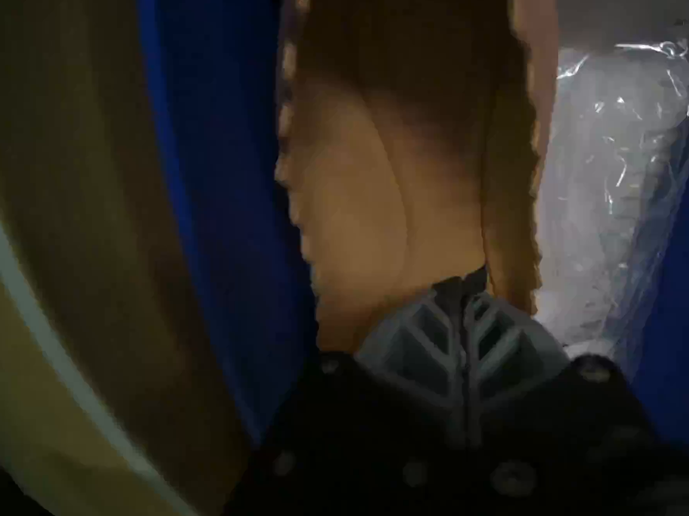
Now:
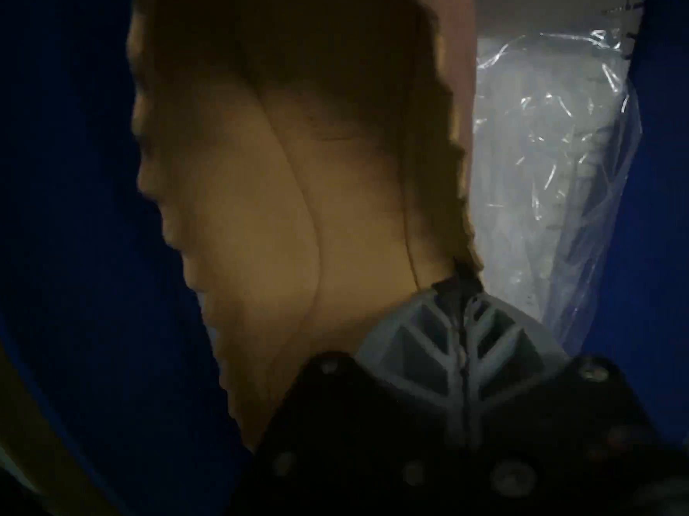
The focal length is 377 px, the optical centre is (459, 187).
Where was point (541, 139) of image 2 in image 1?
[612, 139]
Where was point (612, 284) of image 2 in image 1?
[671, 274]
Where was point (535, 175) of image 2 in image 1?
[607, 172]
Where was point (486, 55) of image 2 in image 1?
[566, 64]
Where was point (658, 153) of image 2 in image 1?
out of view
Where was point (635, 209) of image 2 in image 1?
out of view
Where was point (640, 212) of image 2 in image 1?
out of view
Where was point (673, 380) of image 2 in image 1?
out of view
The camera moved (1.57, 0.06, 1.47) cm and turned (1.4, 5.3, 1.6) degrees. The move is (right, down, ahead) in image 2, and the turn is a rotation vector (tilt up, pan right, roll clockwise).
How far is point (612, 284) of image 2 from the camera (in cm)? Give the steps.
Match in image 1: (671, 274)
Lens distortion: too large to triangulate
Depth ≈ 13.6 cm
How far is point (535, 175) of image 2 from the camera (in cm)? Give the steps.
Match in image 1: (607, 172)
Lens distortion: small
Corrected for the turn = (607, 172) rotated by (-1.4, -5.3, -1.6) degrees = (568, 178)
Shift in x = 568 - 535 = 33 px
Pixels from centre = 568 - 459 = 109 px
Depth = (focal length · move right - pixels from centre · move ahead) / shift = (377 · 1.57 - 109 · 1.47) / 33 = (591.89 - 160.23) / 33 = 431.66 / 33 = 13.1 cm
